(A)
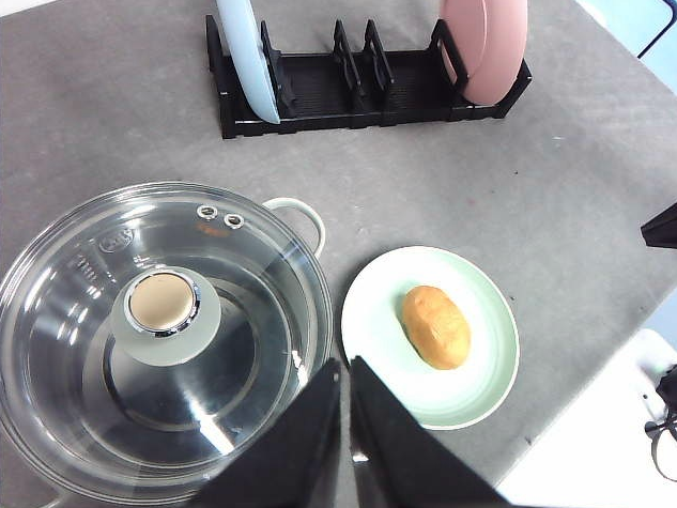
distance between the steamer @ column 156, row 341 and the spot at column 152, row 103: 39.9 cm
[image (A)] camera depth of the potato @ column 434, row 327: 50.7 cm
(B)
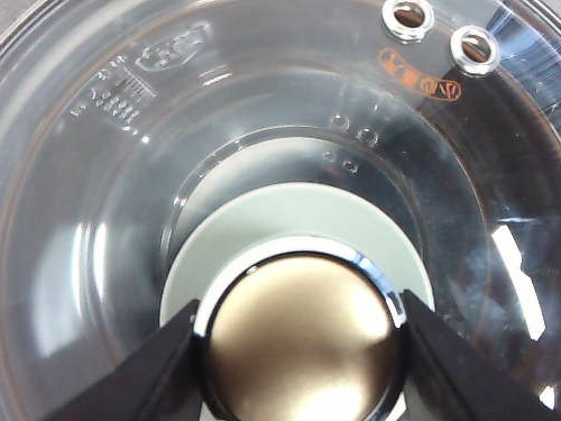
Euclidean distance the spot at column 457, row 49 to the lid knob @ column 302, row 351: 11.7 cm
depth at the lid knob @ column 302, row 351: 10.6 cm
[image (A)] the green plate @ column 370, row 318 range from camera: 55.0 cm
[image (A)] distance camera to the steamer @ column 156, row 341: 32.8 cm
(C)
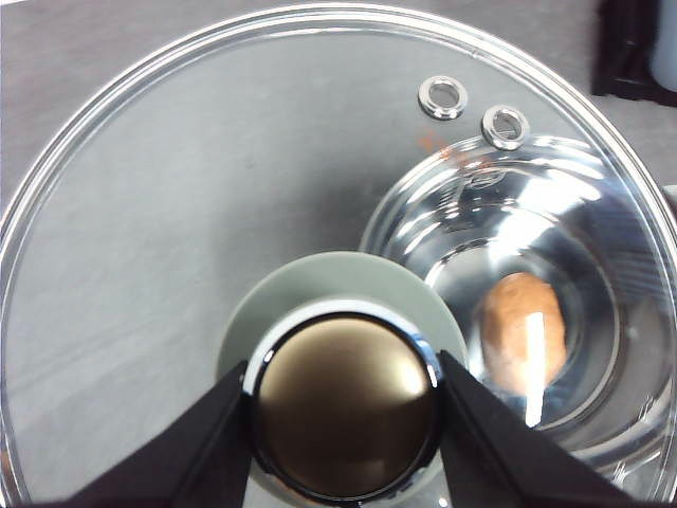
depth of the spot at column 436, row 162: 35.0 cm
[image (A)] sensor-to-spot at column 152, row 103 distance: 62.0 cm
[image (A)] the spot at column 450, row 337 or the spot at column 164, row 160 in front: the spot at column 450, row 337
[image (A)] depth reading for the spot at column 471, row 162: 67.6 cm
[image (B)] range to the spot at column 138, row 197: 23.5 cm
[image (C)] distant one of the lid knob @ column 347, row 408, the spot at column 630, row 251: the spot at column 630, row 251
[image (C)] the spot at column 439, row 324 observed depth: 12.2 cm
